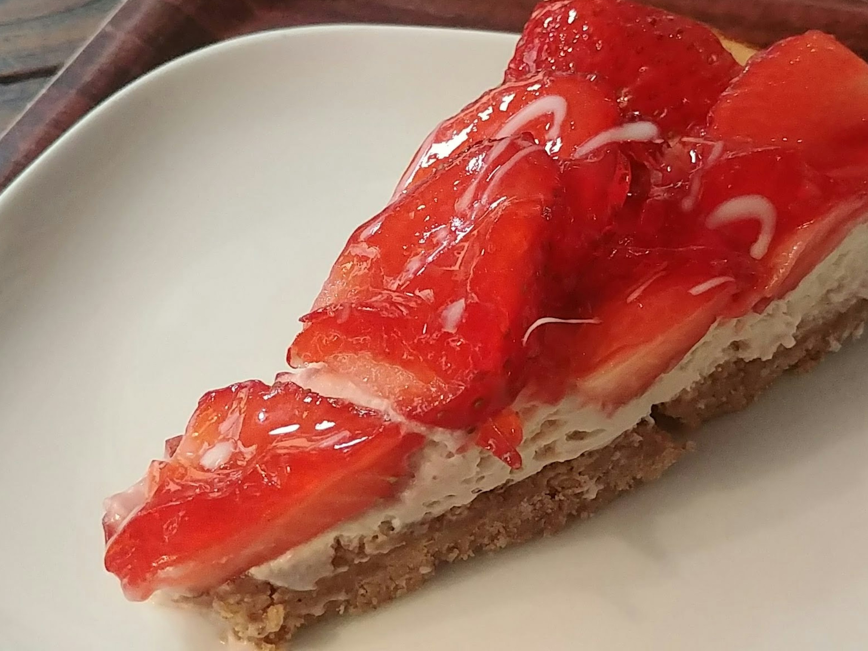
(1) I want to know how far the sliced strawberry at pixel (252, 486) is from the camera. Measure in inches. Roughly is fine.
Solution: 6 in
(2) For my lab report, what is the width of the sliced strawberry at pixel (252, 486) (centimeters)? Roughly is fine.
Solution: 2 cm
